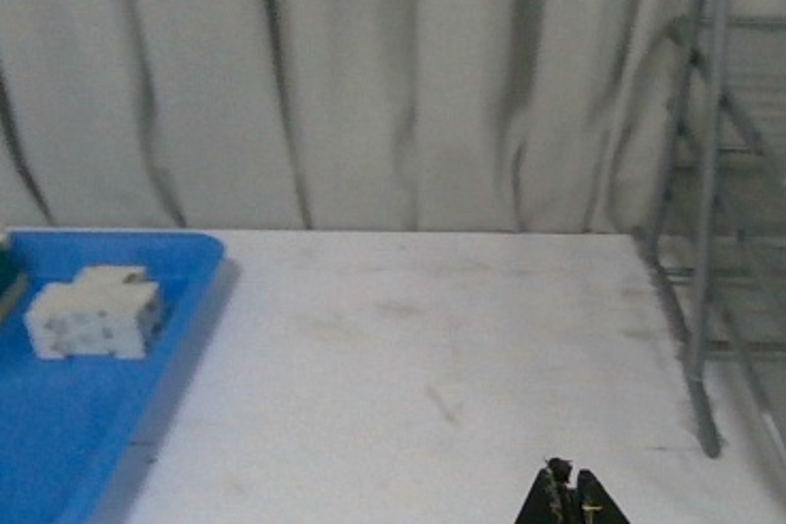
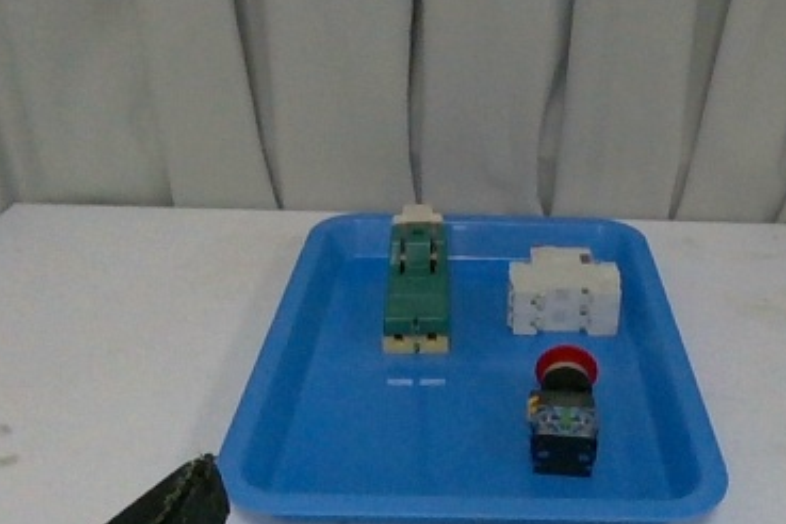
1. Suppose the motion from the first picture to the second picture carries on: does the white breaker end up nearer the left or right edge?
Right.
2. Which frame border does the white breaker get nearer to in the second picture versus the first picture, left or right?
Right.
